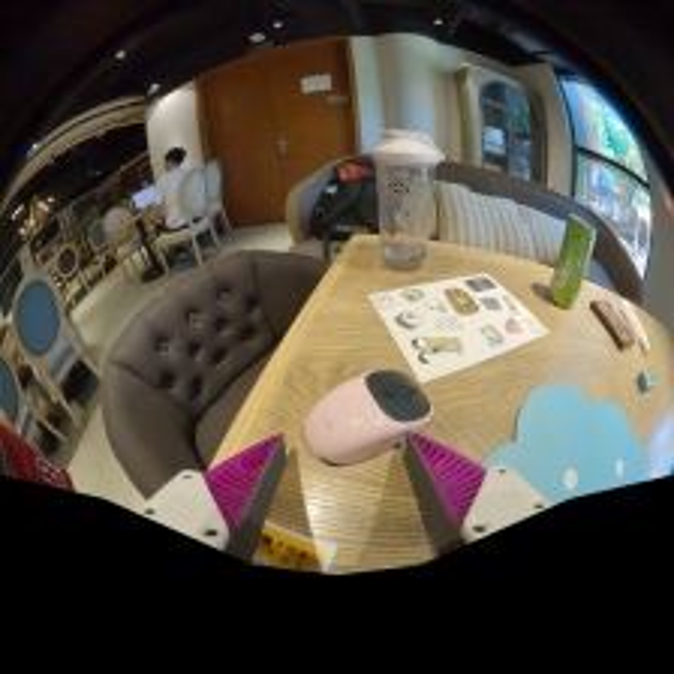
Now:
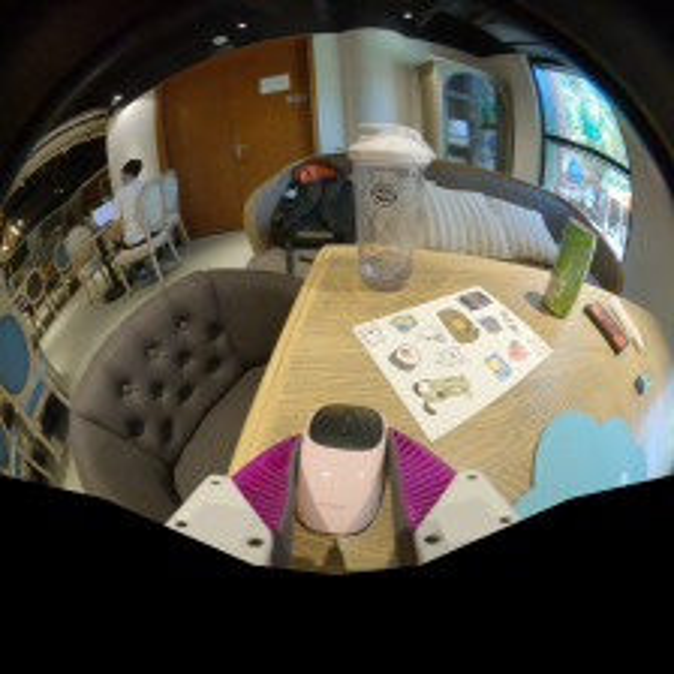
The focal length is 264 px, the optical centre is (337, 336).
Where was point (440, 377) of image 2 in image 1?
[437, 337]
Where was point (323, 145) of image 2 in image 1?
[365, 146]
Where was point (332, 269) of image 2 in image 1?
[359, 252]
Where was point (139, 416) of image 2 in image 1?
[173, 371]
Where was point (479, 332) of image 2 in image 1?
[479, 308]
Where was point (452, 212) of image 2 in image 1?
[482, 215]
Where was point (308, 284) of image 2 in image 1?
[336, 262]
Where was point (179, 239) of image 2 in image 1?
[220, 227]
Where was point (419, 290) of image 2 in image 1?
[432, 272]
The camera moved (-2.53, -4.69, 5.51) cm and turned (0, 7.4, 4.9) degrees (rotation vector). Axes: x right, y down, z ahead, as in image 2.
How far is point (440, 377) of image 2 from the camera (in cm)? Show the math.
Same point in image 1: (437, 337)
Lens distortion: too large to triangulate
Depth by eye ≈ 24.0 cm
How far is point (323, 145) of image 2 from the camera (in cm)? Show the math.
Same point in image 1: (365, 146)
Lens distortion: too large to triangulate
Depth by eye ≈ 214.8 cm
